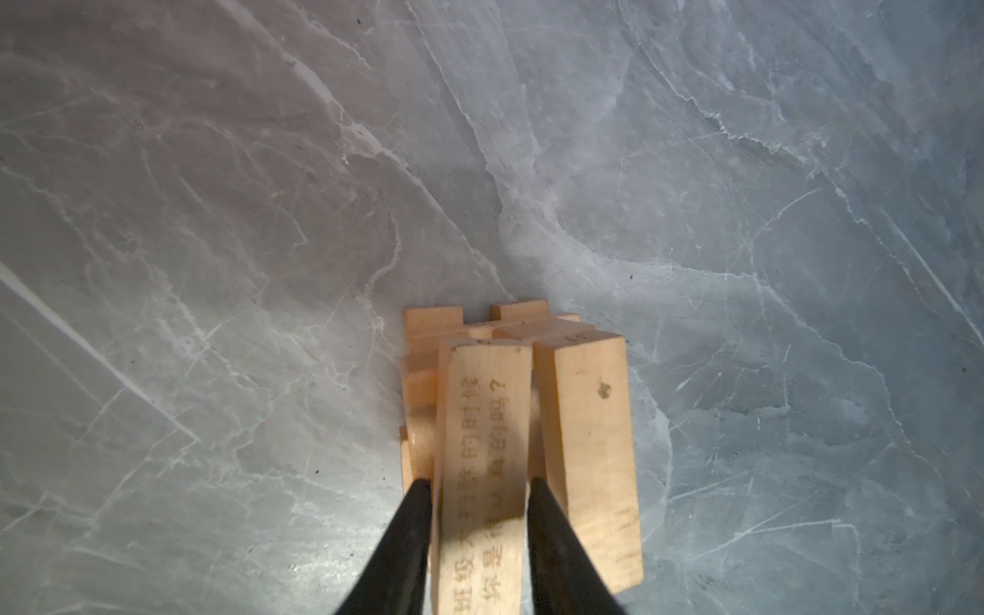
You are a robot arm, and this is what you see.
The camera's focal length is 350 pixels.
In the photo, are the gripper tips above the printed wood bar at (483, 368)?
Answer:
No.
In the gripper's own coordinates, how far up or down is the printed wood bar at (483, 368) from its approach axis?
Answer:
Up 3.0 cm.
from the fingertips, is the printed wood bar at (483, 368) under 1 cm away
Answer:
No.
